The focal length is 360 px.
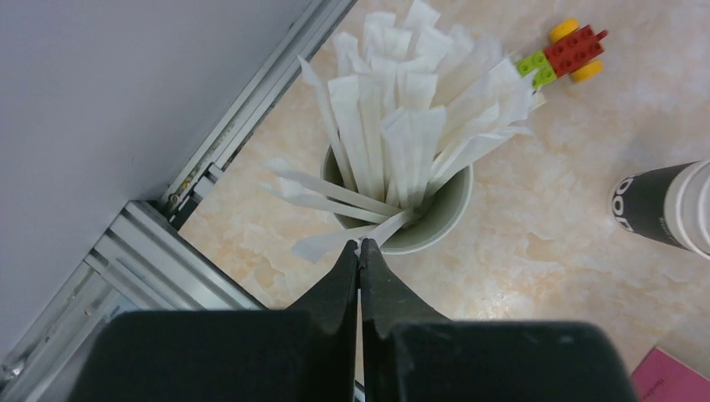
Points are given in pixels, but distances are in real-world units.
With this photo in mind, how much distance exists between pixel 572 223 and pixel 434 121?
11.72 inches

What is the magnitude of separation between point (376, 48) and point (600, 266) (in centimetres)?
36.4

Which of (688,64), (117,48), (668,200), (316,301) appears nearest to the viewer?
(316,301)

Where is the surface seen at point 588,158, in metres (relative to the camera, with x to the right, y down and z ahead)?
(0.245, -0.046, 0.387)

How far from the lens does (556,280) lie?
1.285 ft

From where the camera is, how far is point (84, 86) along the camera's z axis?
262mm

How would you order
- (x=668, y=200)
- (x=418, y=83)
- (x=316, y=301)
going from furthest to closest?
(x=668, y=200), (x=418, y=83), (x=316, y=301)

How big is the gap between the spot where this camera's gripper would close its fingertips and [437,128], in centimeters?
7.2

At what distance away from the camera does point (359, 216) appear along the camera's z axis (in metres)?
0.232

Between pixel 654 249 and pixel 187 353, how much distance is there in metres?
0.487

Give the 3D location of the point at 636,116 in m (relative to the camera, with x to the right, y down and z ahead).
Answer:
(0.295, -0.090, 0.383)

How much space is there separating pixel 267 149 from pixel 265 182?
3.8 cm

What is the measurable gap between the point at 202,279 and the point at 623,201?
17.86 inches

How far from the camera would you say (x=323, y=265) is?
40.4 cm

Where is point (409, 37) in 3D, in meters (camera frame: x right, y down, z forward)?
(0.023, -0.076, 0.166)

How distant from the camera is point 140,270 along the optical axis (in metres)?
0.411

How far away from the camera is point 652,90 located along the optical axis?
38.2 cm

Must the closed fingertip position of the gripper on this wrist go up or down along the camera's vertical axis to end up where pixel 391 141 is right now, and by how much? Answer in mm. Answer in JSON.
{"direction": "up", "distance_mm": 49}

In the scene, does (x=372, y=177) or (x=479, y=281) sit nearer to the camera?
(x=372, y=177)

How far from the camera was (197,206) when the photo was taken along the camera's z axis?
0.417m

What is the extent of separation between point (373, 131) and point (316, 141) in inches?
8.58

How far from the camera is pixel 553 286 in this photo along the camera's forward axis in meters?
0.392

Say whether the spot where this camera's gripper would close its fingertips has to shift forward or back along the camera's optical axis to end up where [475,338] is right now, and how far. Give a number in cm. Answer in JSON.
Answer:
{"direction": "back", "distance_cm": 11.7}

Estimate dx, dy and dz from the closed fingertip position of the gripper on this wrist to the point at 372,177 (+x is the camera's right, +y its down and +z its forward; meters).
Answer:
(0.007, -0.034, 0.077)

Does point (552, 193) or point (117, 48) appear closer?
point (117, 48)

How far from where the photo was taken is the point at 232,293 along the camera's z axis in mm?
408

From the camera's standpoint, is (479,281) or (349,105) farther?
(479,281)
